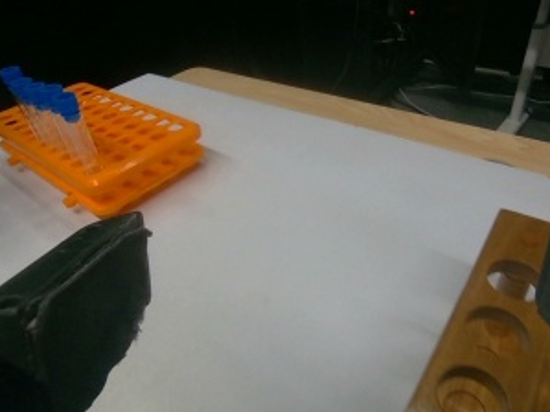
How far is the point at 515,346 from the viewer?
140 mm

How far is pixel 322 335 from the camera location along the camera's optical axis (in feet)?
0.822

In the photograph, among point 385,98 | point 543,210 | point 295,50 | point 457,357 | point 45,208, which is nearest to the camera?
point 457,357

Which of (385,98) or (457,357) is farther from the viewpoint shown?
(385,98)

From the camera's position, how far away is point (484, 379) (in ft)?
0.434

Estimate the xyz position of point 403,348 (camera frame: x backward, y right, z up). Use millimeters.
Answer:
(-236, 78, -86)

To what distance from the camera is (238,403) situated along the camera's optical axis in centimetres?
22.5

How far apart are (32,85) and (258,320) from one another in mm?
265

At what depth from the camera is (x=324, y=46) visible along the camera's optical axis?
1541 millimetres

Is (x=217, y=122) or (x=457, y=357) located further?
(x=217, y=122)

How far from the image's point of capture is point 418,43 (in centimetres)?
193.2

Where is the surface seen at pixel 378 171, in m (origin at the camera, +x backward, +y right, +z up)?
(-0.379, 0.099, 0.033)

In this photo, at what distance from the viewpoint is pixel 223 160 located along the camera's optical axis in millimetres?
430

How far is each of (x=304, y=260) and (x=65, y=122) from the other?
0.214m

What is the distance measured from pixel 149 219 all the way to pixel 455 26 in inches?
66.66

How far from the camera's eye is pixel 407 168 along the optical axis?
37.8cm

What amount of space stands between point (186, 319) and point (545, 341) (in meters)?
0.211

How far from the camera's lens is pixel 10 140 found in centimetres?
43.5

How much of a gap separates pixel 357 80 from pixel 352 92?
0.187ft

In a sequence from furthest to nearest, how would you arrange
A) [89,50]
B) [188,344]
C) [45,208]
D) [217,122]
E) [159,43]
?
[159,43] > [89,50] > [217,122] > [45,208] > [188,344]

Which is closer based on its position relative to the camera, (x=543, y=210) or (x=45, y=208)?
(x=543, y=210)

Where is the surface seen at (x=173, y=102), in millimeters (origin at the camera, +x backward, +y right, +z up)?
(-566, -140, 145)

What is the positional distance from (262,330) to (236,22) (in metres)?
1.614
